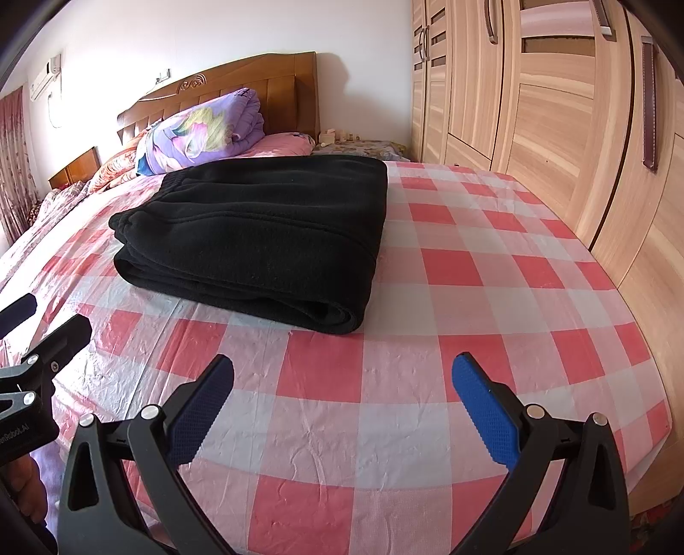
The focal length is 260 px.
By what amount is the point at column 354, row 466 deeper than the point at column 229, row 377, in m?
0.026 m.

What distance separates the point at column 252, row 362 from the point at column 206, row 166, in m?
0.294 m.

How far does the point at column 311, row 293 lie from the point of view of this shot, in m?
0.169 m.

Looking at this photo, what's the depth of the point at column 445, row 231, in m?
0.302 m.

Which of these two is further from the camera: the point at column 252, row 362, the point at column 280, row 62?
The point at column 280, row 62.

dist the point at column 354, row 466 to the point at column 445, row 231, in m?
0.271 m.

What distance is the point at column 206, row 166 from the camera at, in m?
0.315 m.

